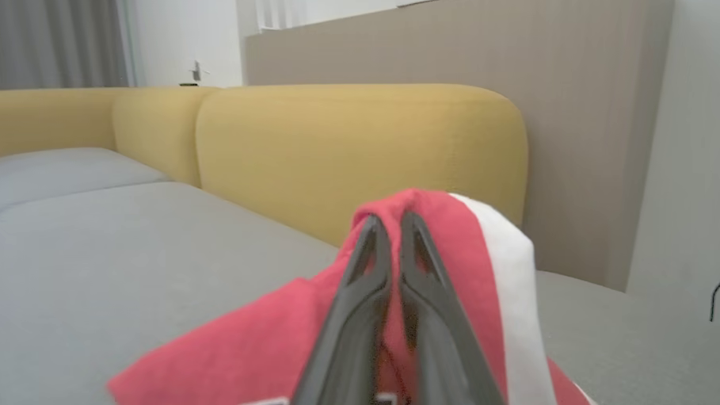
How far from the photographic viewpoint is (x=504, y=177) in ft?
2.40

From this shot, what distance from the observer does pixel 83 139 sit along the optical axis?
88.91 inches

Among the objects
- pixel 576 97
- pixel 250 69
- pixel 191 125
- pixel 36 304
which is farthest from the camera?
pixel 250 69

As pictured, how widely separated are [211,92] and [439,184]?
1147mm

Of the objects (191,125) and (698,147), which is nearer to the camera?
(698,147)

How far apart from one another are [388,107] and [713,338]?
0.62m

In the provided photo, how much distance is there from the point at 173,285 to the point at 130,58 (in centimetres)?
295.3

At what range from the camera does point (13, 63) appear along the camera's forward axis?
8.746 feet

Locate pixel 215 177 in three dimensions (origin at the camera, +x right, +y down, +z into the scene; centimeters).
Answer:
(-49.1, -8.7, 136.6)

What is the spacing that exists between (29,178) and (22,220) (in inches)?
22.12

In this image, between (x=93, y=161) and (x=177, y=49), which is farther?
(x=177, y=49)

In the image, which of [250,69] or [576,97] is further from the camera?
[250,69]

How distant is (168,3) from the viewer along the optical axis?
2.20 metres

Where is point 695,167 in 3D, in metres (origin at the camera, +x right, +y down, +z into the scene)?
(0.774, -0.080, 0.811)

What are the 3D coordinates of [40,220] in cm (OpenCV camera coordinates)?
(-77.4, 4.4, 98.3)

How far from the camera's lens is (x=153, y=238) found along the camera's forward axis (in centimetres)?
82.3

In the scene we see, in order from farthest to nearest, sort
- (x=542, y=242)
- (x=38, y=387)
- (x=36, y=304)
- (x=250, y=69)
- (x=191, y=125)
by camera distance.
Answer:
(x=250, y=69)
(x=191, y=125)
(x=542, y=242)
(x=36, y=304)
(x=38, y=387)

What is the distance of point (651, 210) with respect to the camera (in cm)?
89.0

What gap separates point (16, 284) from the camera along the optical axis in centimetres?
68.7

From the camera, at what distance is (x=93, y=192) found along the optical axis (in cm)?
123.5

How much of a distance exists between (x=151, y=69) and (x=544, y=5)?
2593 millimetres

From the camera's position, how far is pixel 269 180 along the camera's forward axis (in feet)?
3.56

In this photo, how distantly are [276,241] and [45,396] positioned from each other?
44.6cm
